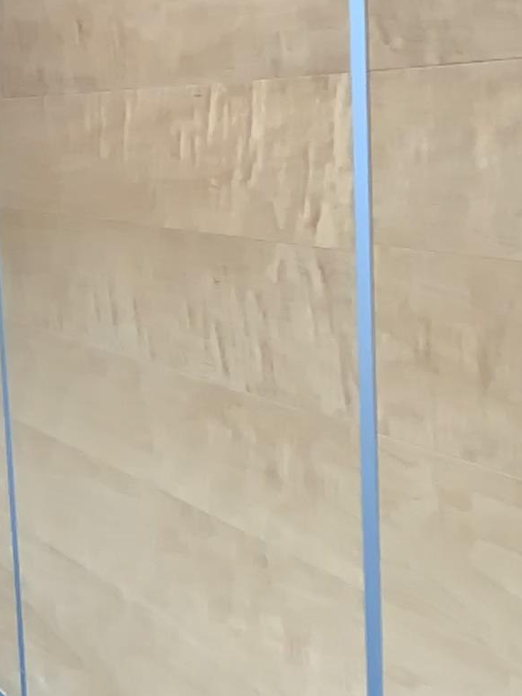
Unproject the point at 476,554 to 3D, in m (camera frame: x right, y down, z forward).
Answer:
(0.27, 0.26, 1.82)

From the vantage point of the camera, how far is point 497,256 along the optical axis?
5.62 ft

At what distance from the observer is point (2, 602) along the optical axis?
12.2 feet

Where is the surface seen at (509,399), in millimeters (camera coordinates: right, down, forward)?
(301, 62, 1718)

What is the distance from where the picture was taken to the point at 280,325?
2.22m

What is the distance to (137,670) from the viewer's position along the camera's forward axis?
293 cm

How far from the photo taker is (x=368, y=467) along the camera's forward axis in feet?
6.72

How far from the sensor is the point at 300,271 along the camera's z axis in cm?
214

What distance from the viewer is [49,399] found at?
324 centimetres

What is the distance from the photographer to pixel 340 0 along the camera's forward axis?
1.96 meters

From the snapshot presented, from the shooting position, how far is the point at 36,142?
3148mm
